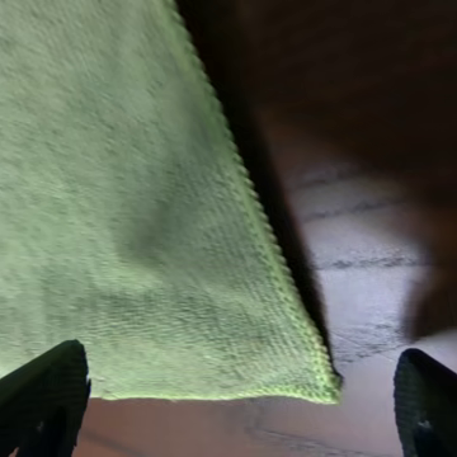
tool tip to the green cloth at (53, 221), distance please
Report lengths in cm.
8.1 centimeters.
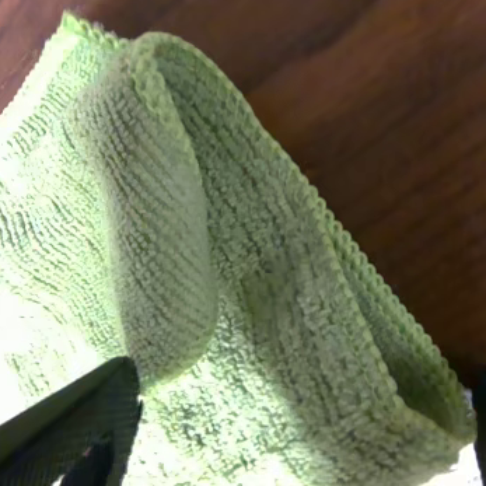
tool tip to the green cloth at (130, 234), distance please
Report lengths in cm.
4.8 centimeters.
